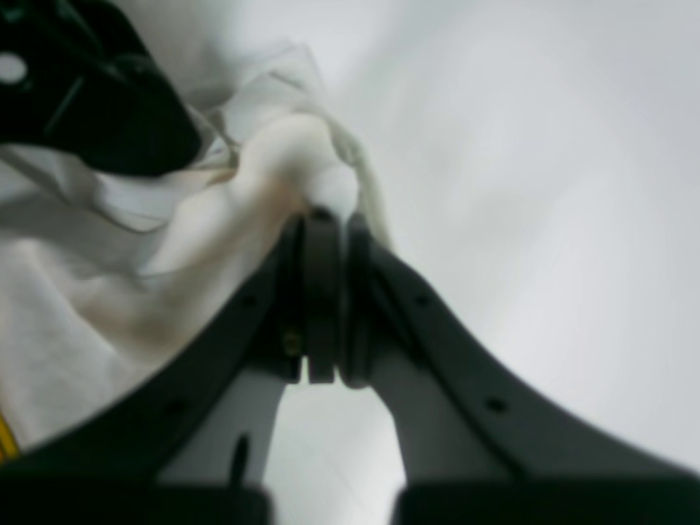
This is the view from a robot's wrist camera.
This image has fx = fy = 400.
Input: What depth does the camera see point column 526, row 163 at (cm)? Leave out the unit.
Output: 24.4
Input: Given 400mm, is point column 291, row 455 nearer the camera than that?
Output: yes
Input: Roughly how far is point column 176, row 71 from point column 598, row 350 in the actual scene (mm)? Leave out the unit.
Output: 284
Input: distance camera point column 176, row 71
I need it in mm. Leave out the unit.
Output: 198
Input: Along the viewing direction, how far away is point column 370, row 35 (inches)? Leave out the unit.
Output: 8.8
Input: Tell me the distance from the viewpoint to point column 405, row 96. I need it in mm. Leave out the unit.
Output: 228
